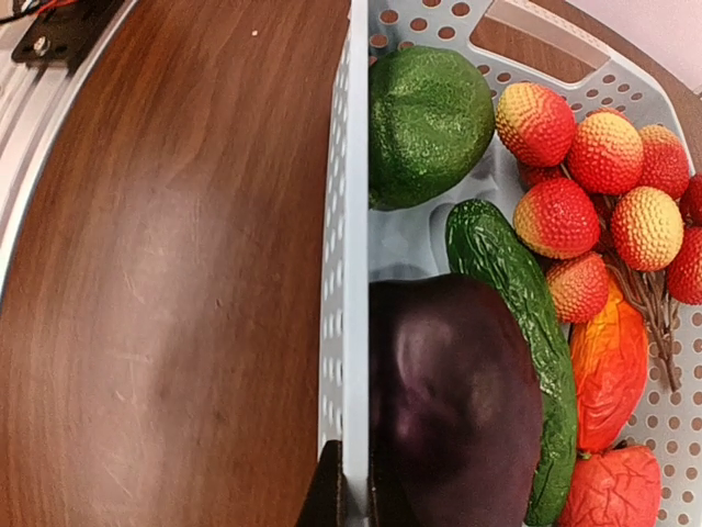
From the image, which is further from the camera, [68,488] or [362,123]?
[68,488]

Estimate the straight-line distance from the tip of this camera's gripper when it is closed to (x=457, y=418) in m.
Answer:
0.029

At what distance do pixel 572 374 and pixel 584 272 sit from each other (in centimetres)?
4.6

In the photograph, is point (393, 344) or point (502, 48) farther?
point (502, 48)

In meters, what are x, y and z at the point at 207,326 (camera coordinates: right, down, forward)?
(-0.070, 0.031, 0.165)

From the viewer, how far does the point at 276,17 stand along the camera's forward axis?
214 mm

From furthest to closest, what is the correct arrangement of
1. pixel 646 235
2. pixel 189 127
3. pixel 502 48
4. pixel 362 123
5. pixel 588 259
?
pixel 502 48
pixel 189 127
pixel 588 259
pixel 646 235
pixel 362 123

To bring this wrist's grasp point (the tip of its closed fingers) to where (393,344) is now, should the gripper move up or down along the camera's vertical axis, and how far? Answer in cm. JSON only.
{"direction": "up", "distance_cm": 3.2}

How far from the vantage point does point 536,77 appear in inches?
6.79

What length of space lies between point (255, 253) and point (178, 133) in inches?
3.29

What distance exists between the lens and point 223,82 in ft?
0.639

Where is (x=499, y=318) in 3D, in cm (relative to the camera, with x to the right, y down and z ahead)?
(4.5, 1.8, 11.1)

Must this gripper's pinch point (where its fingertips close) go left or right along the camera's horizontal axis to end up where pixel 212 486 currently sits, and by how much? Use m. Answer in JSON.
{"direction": "left", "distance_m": 0.071}

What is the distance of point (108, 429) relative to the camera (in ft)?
0.467

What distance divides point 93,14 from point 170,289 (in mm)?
213

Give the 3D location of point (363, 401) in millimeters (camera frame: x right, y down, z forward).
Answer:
(2, 30, 77)

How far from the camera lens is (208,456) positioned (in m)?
0.151

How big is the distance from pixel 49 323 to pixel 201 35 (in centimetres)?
19.7

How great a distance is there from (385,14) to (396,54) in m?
0.024

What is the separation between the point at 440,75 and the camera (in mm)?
135

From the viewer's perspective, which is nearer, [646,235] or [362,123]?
[362,123]

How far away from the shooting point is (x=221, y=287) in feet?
0.560

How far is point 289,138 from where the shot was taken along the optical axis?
0.638ft

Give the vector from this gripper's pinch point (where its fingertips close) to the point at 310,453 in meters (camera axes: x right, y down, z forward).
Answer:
(-0.023, 0.038, 0.069)

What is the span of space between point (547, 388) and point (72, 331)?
0.226 metres

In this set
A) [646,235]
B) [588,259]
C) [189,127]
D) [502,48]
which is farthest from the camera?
[502,48]

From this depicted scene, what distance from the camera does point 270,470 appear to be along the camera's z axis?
0.155m
